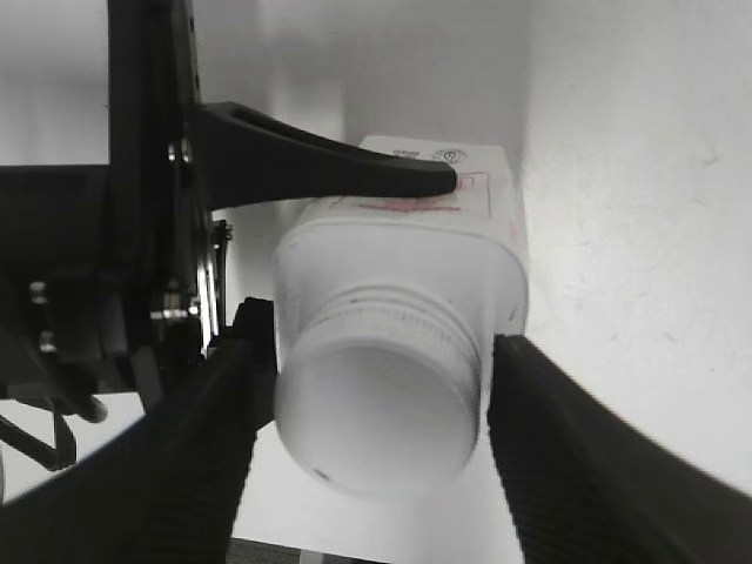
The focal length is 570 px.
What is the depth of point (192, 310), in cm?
15.2
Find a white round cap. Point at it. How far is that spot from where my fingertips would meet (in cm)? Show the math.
Where the fingertips would meet: at (373, 381), depth ≈ 12.1 cm
White round cap: at (380, 381), depth ≈ 10.5 cm
Ahead = object depth - fingertip depth = 10.5 - 12.1 = -1.6 cm
Right of the fingertips ≈ 0.1 cm
Down from the fingertips ≈ -0.3 cm
Distance = √(ahead² + right² + down²) = √((-1.6)² + 0.1² + (-0.3)²) = 1.6 cm
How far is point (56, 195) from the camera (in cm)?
14.2
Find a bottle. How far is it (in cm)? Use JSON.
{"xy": [395, 290], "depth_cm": 11.6}
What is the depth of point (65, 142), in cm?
23.5
